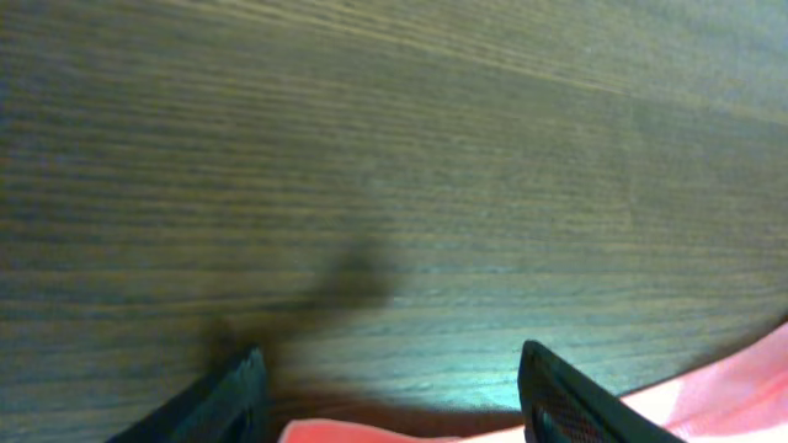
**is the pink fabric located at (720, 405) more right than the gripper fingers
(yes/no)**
Yes

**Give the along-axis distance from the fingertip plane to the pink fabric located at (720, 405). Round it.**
2 in

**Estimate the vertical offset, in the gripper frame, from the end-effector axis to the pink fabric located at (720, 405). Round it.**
Down 3 in

